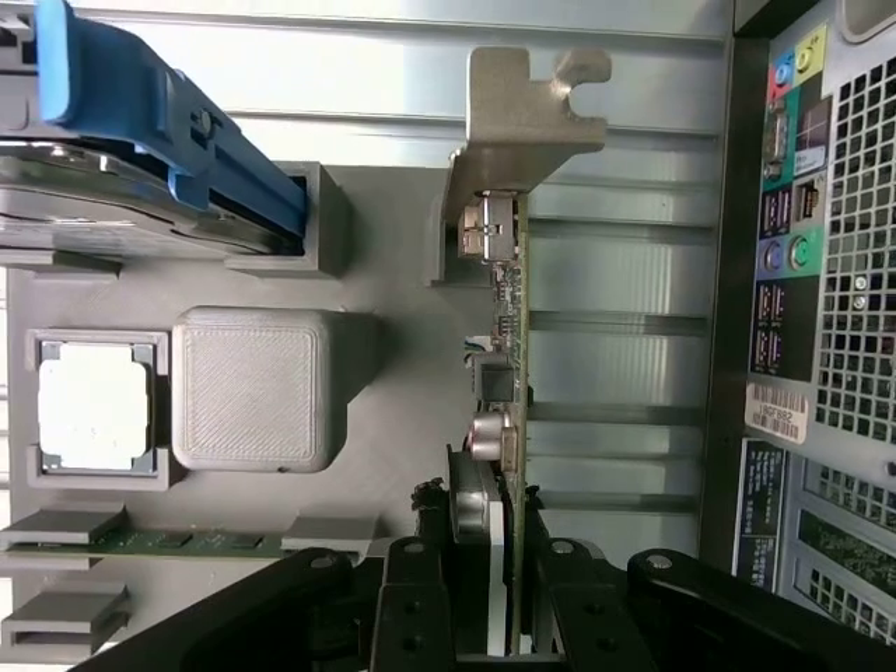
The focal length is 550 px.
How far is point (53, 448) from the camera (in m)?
0.22
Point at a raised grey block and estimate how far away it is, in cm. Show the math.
Pixel: (252, 385)
Opposite edges: (274, 472), (277, 309)
Span in pixels = √((277 − 274)² + (472 − 309)²) = 163 px
Actual span ≈ 2.8 cm
Depth = focal length × actual span / span in pixels = 550 × 2.8 / 163 = 9.4 cm
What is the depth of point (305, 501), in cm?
23.6
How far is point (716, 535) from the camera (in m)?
0.23
